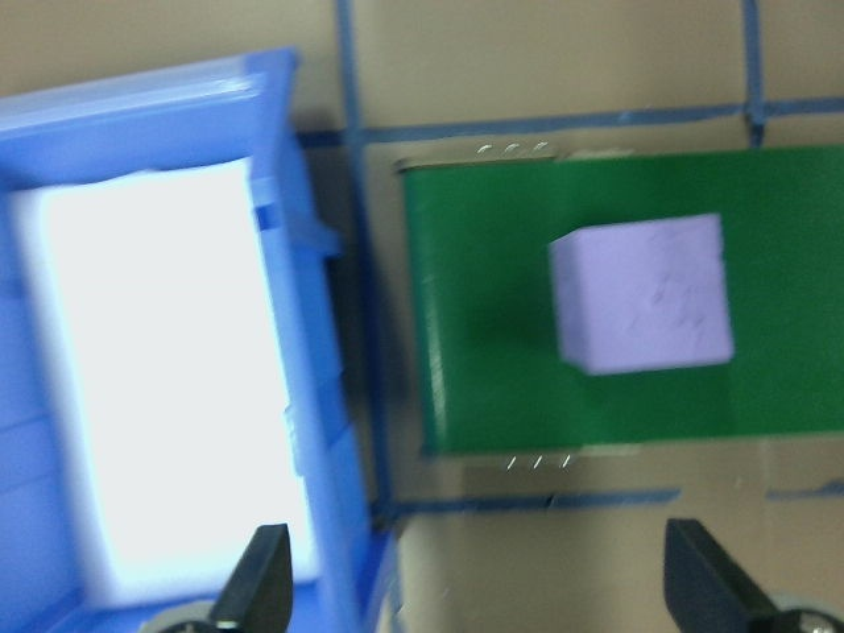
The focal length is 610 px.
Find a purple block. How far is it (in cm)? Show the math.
Pixel: (640, 289)
Edges: (556, 305), (725, 287)
Size in the image = √((725 - 556)² + (305 - 287)²) = 170 px
Physical size ≈ 7.6 cm
Depth = focal length · physical size / size in the image = 610 · 7.6 / 170 = 27.3 cm
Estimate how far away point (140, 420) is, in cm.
35.0
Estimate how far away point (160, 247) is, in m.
0.346
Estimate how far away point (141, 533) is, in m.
0.353
